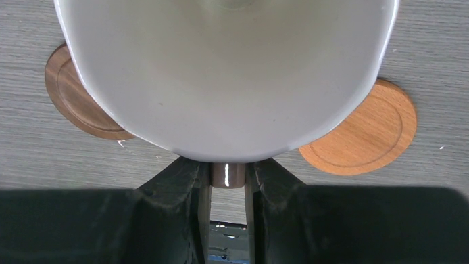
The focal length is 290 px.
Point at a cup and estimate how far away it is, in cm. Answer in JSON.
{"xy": [195, 78], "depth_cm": 11.2}
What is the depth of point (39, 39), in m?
0.212
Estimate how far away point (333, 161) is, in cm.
24.0
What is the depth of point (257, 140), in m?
0.100
